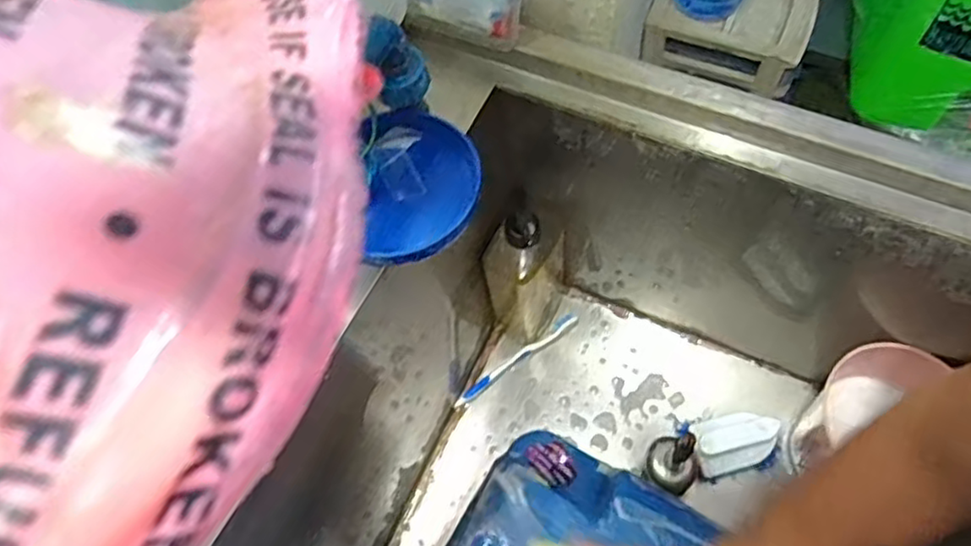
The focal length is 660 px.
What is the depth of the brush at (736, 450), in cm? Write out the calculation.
Opposite edges: (694, 450), (783, 428)
Physical size parallel to the image plane ≈ 10.2 cm
Apparent size = √((783 - 694)² + (450 - 428)²) = 92 px
Distance from the camera = focal length · physical size / apparent size = 660 · 10.2 / 92 = 73.2 cm
